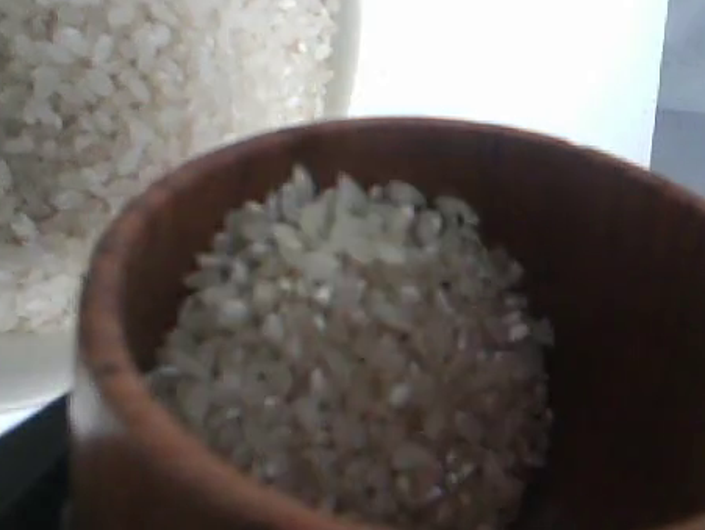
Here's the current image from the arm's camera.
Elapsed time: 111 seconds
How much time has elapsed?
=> 111 seconds
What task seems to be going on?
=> Rice is being scooped or transferred between a bowl and a wooden cup.
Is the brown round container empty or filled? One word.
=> Filled
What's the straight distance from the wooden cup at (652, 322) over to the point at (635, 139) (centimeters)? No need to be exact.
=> Looks like 32 centimeters.
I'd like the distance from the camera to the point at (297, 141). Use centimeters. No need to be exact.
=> About 10 centimeters from the camera.
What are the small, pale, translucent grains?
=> Uncooked white rice
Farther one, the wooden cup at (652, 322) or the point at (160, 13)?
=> The point at (160, 13), by depth.
